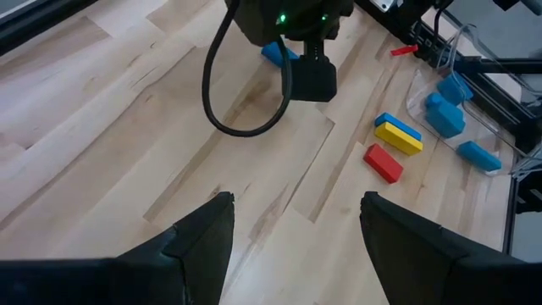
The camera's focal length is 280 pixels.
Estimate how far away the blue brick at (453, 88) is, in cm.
53.0
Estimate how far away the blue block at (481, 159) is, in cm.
52.0
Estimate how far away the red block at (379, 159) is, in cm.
43.0
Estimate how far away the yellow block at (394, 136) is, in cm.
47.1
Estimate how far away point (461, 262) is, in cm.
5.7
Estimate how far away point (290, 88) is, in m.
0.295
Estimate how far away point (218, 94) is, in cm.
37.5
